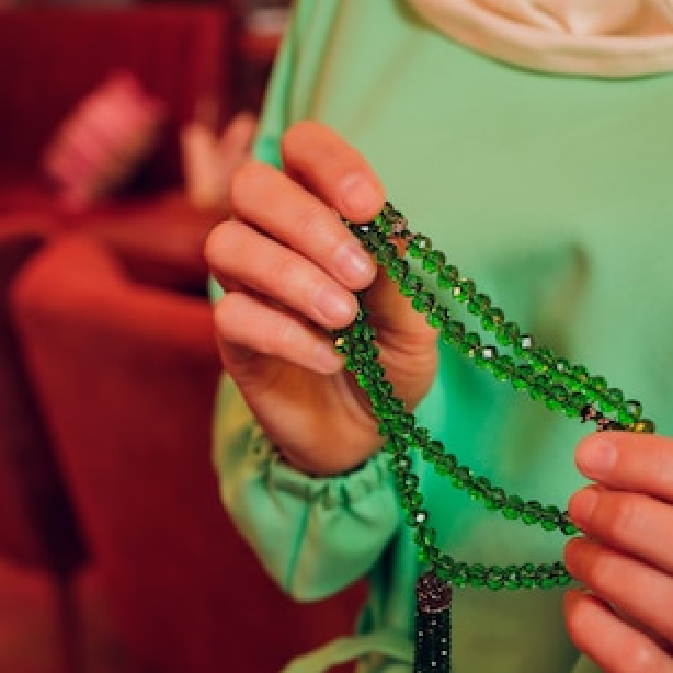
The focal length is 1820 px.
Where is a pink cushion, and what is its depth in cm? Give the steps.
Pixel: (104, 141)
Edge pixels: (62, 198), (143, 90)
Apparent size = √((143 - 62)² + (198 - 90)²) = 135 px
Physical size ≈ 36.2 cm
Depth = focal length × physical size / apparent size = 1820 × 36.2 / 135 = 488.0 cm
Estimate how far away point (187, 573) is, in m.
2.217
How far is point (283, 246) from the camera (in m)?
1.216
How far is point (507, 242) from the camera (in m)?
1.284
